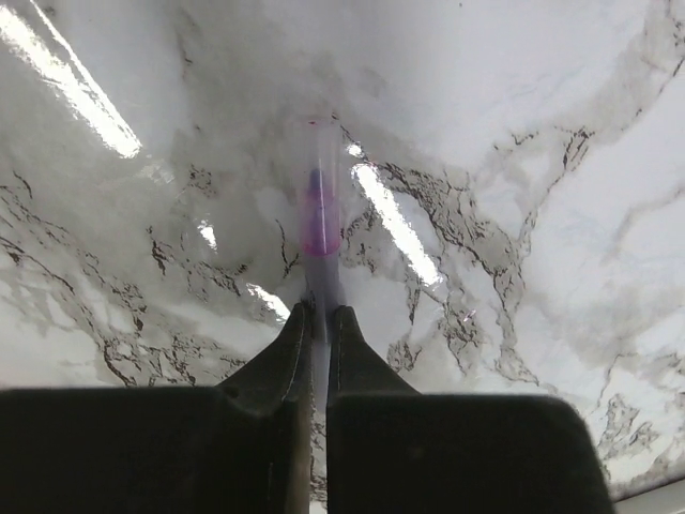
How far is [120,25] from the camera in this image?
9.8cm

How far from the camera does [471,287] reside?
159 mm

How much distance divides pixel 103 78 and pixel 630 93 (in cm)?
15.0

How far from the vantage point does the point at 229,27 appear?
10.2 cm

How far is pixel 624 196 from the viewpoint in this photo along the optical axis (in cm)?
14.8

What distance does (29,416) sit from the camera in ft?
0.109

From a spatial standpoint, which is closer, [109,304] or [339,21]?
[339,21]

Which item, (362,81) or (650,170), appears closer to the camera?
(362,81)

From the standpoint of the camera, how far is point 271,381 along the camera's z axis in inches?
3.21

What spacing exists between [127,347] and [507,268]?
0.462 feet

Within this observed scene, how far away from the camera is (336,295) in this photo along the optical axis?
0.150 m

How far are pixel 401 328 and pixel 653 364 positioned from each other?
0.455ft

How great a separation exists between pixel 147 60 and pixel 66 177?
1.57 inches

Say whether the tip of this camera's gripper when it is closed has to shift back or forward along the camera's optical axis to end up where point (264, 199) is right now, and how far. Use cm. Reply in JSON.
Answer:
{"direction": "back", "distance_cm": 2.2}

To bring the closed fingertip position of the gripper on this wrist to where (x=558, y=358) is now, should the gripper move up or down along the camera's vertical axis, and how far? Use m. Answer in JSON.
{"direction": "down", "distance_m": 0.025}

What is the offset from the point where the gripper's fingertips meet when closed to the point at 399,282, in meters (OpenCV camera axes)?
(0.026, -0.012, 0.003)

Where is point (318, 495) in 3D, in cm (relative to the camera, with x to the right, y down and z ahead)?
(-0.5, 4.0, 7.1)

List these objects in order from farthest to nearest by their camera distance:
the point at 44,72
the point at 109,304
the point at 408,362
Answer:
the point at 408,362 > the point at 109,304 > the point at 44,72

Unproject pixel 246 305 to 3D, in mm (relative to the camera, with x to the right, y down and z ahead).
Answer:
(-34, 15, 146)

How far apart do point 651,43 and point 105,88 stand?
0.497ft

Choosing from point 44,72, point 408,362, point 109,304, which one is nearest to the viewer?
point 44,72

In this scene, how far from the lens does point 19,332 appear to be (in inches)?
5.41

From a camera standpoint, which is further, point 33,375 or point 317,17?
point 33,375

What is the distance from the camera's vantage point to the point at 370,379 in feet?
0.272

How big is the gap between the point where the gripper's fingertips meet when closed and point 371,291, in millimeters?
18

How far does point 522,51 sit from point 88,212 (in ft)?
0.432

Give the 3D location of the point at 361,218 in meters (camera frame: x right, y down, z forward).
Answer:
(0.005, -0.014, 0.136)
